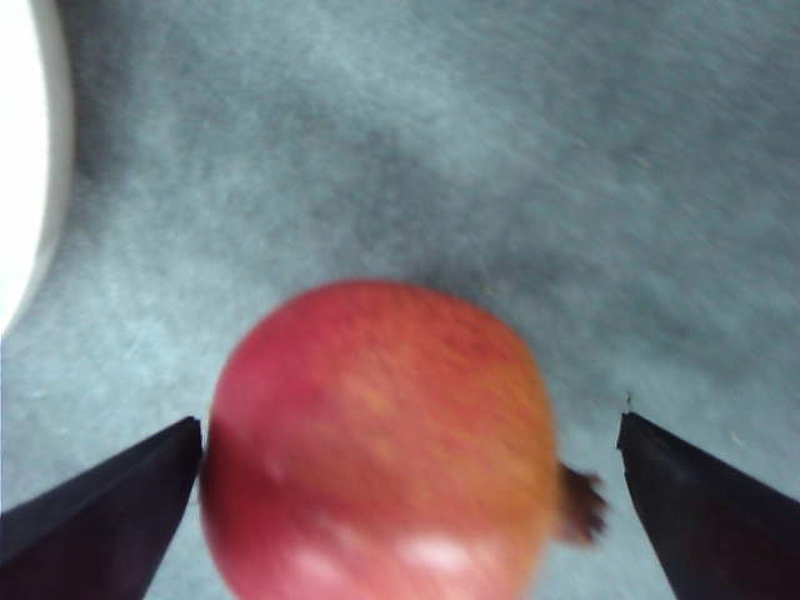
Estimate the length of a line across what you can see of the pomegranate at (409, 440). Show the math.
True span: about 6.8 cm
Edges: (208, 440), (555, 440)
Span in pixels = 555 - 208 = 347 px
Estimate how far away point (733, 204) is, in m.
0.132
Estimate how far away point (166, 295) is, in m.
0.169
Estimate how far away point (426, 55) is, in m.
0.135
